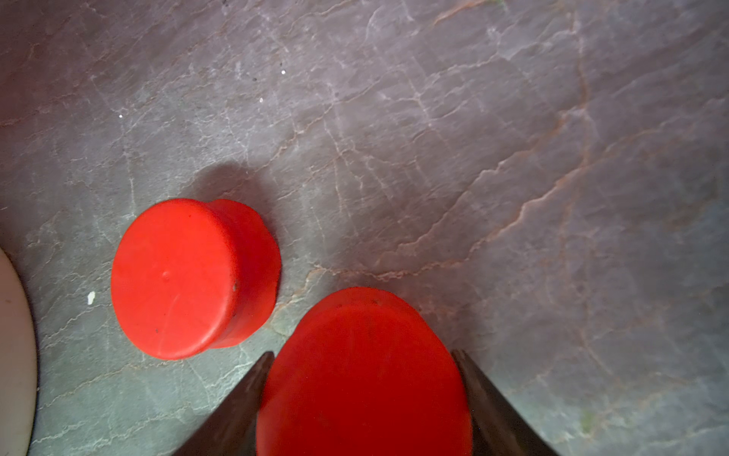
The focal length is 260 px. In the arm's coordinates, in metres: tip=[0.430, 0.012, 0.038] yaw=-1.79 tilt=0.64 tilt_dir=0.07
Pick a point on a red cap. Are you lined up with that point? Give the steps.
Red cap: pixel (362, 394)
Where the gripper would land if lowered straight down: (361, 369)
Gap right in the image ≈ 0.007 m
Gap up in the image ≈ 0.005 m, after correcting for the viewing angle (in raw pixels, the point is below the landing spot)
Image right, in the arm's axes = (cos(yaw), sin(yaw)) = (cos(-1.79), sin(-1.79)) = (-0.217, -0.976)
Image up, in the arm's axes = (-sin(yaw), cos(yaw)) = (0.976, -0.217)
Move = gap right × image right + gap up × image up = 0.007 × (-0.217, -0.976) + 0.005 × (0.976, -0.217) = (0.003, -0.008) m
Target = tip + move = (0.430, 0.012) + (0.003, -0.008) = (0.433, 0.004) m
Length of the move = √(0.003² + (-0.008)²) = 0.009 m
Lined up (within 0.02 m)? 0.009 < 0.02, so yes
